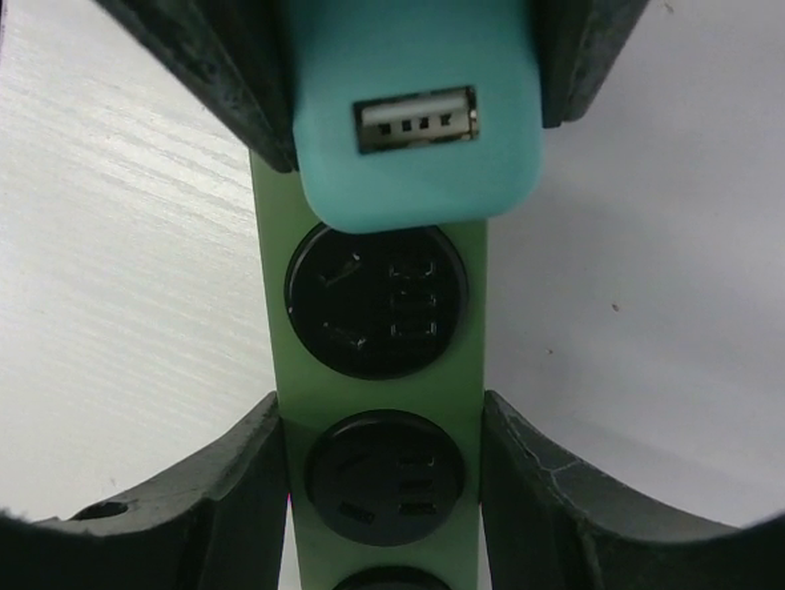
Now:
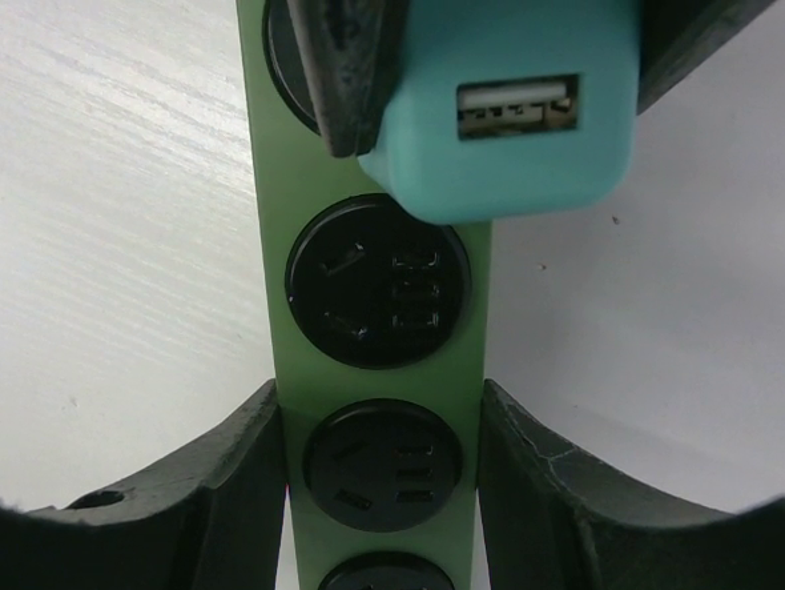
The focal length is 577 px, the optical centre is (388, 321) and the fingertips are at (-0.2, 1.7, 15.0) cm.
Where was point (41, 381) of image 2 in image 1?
[84, 462]
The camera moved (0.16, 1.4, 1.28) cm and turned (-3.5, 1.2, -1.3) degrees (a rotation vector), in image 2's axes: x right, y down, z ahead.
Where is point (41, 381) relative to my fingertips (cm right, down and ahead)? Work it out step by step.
Same point in image 1: (84, 462)
Lens distortion: small
Without the rotation = (84, 462) rotated by (3.5, -1.2, 1.3) degrees = (70, 420)
Parallax in y = 420 - 381 = 39 px
Pixels from centre = 420 - 321 = 99 px
Depth = (focal length * move down - pixels from centre * move ahead) / parallax = (577 * 1.4 - 99 * 1.28) / 39 = (807.8 - 126.72) / 39 = 681.08 / 39 = 17.5 cm
Right of the camera = (x - centre x) * depth / focal length = (41 - 388) * 17.5 / 577 = -10.5 cm
Down from the camera = (y - centre y) * depth / focal length = (381 - 321) * 17.5 / 577 = 1.8 cm
Offset = (right, down, depth) - fingertips = (-10.5, 1.8, 17.5) - (-0.2, 1.7, 15.0) = (-10.3, 0.1, 2.5) cm
Is that point where the fingertips would close? no
